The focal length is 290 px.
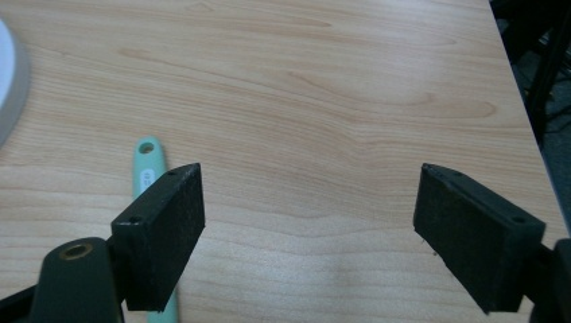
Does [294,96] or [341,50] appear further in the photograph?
[341,50]

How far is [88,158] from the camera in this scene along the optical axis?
0.160m

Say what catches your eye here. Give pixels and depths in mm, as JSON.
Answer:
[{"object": "green handle", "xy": [146, 167], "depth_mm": 150}]

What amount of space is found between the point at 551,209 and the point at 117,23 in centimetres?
30.1

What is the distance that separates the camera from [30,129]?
0.166m

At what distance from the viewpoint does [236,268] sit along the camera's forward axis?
0.136 meters

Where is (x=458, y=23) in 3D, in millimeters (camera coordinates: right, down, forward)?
(140, -111, 233)

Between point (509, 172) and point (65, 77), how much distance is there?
10.95 inches

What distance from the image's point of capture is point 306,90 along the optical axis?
19.0 centimetres

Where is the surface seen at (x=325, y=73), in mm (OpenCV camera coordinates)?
(27, -60, 198)

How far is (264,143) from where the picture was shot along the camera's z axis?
0.170 meters

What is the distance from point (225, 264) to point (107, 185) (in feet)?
0.251

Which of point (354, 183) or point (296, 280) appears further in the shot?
point (354, 183)

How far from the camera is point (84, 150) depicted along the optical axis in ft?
0.530

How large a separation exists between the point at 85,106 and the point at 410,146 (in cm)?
19.6

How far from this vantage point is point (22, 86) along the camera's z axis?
0.174m

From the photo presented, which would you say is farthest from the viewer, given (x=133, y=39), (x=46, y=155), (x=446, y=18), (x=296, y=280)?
(x=446, y=18)

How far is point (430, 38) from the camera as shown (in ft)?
0.729
